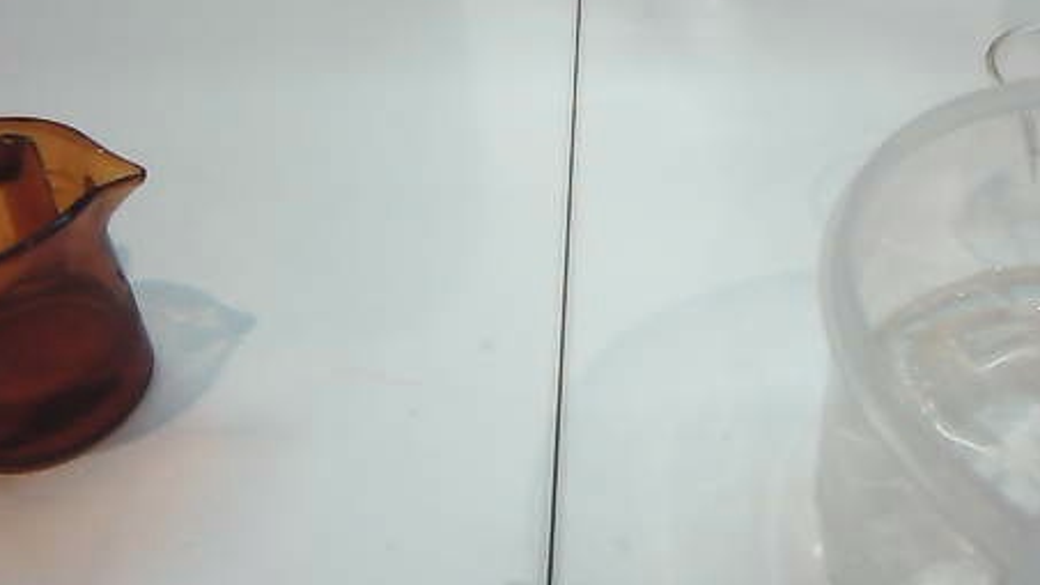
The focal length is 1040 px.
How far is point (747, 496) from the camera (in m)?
0.24
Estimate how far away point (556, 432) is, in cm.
25.2
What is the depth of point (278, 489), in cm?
23.8
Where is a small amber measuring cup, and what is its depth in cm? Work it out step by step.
Pixel: (28, 340)
Edge pixels: (30, 120), (30, 469)
Size in the image = 469 - 120 = 349 px
Actual size ~ 8.0 cm
Distance from the camera = focal length * actual size / size in the image = 1040 * 8.0 / 349 = 23.8 cm
